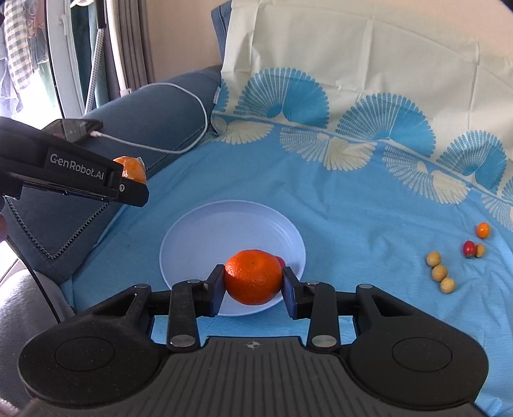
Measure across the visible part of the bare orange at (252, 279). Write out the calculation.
True size ≈ 3.1 cm
Opposite edges: (247, 305), (258, 249)
Size in pixels = √((258 − 247)² + (305 − 249)²) = 57 px
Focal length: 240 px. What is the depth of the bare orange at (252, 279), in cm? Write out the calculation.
Depth = focal length × true size ÷ size in pixels = 240 × 3.1 ÷ 57 = 13.1 cm
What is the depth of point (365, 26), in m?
0.408
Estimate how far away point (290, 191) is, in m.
0.438
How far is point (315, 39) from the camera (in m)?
0.476
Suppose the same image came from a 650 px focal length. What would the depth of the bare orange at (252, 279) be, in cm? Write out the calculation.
Depth = focal length × true size ÷ size in pixels = 650 × 3.1 ÷ 57 = 35.4 cm
